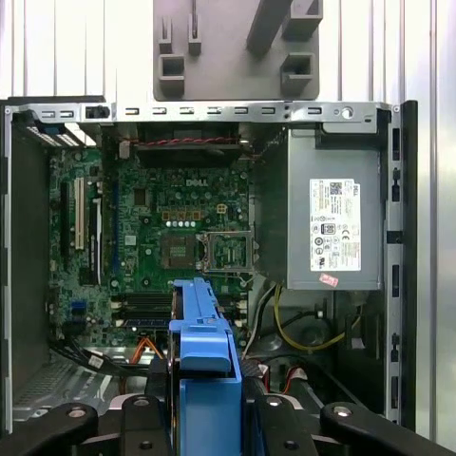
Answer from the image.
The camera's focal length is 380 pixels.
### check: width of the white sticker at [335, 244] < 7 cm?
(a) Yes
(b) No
a

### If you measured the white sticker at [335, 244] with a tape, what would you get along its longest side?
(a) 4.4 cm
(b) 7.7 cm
b

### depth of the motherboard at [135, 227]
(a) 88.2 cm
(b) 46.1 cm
b

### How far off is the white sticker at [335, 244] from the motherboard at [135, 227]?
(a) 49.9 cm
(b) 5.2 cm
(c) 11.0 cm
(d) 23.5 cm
d

